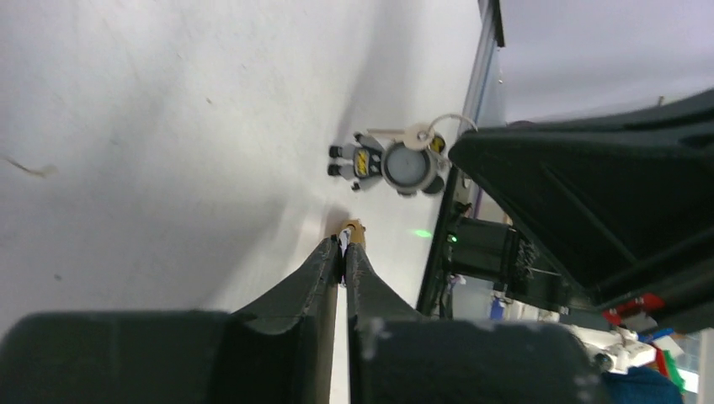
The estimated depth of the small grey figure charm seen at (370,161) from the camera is 178 mm.
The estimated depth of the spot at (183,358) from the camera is 38 mm.
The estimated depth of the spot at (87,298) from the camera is 95 mm.
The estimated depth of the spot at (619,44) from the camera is 450 mm.
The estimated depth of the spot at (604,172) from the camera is 131 mm.
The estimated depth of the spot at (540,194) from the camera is 146 mm.
